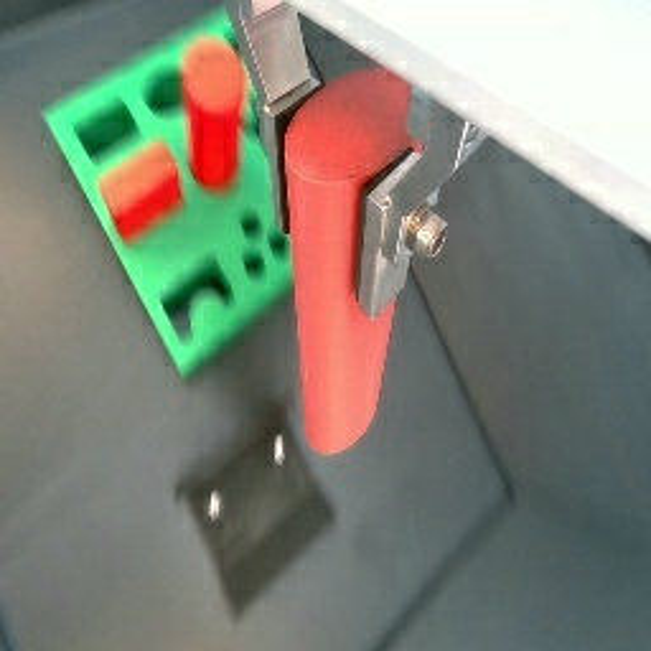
the point at (232, 459) distance to camera (cm) ... 40.7
depth to the point at (428, 179) (cm) ... 10.3
viewer distance to the point at (367, 540) (cm) ... 43.6
the point at (164, 29) distance from viewpoint (cm) ... 47.4
the point at (232, 459) to the point at (390, 441) dist (cm) ... 18.1
depth of the point at (125, 494) (cm) ... 38.3
distance from camera to the point at (108, 565) (cm) ... 36.9
depth to the point at (390, 441) (cm) ... 46.2
